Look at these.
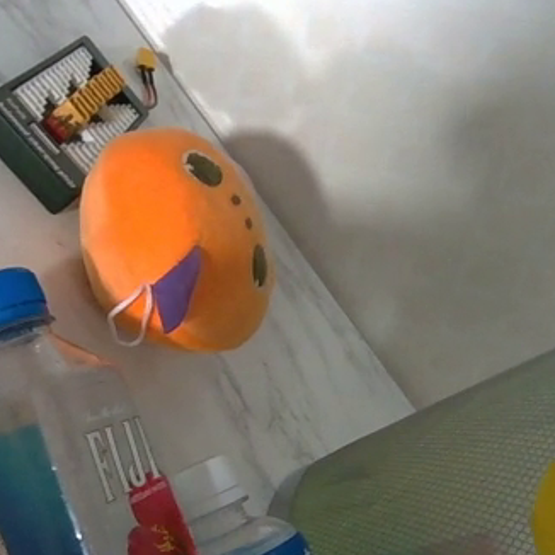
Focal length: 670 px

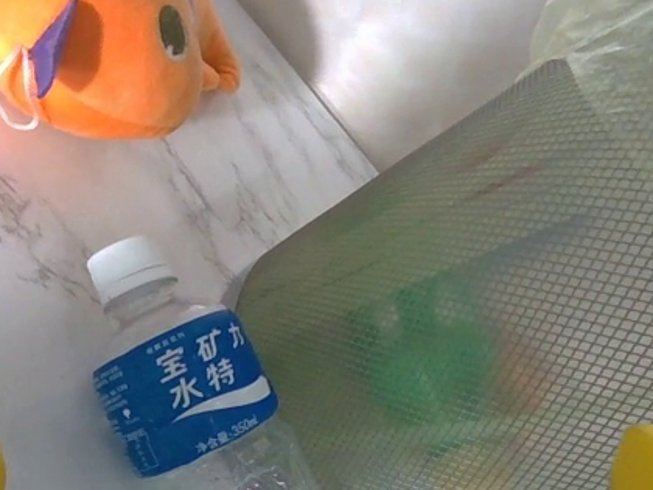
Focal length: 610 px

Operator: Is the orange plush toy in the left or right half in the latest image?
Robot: Left.
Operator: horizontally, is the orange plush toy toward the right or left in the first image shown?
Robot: Left.
